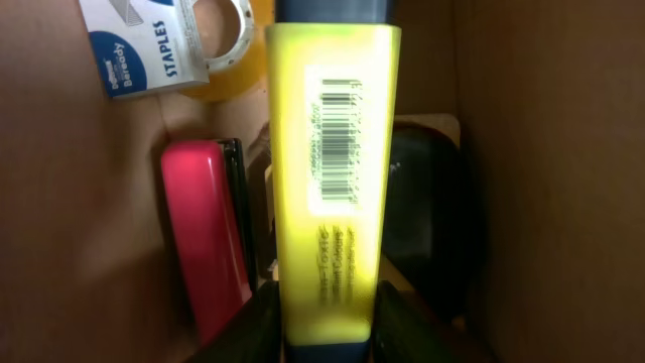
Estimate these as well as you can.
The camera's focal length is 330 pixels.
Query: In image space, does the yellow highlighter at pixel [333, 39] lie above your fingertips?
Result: yes
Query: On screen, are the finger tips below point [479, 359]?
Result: no
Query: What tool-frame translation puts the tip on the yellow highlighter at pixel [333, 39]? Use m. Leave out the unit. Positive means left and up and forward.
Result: (-0.002, +0.069, -0.007)
